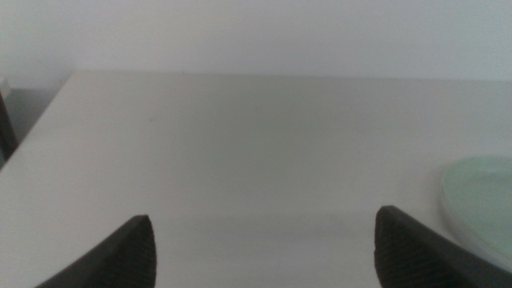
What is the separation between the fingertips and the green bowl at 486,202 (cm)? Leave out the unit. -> 36.3
